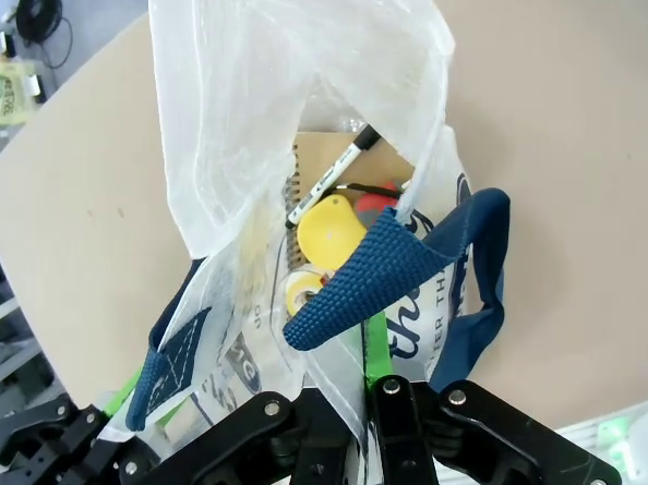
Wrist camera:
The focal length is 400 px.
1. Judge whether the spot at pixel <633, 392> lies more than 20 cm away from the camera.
yep
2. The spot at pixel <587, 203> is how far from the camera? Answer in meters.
0.298 m
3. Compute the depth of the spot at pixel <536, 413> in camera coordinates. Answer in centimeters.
35.4 cm
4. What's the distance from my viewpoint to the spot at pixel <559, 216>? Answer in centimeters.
31.0 cm
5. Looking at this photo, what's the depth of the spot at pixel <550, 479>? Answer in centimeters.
6.5 cm
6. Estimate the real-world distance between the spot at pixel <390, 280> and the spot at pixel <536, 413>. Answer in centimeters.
36.8 cm
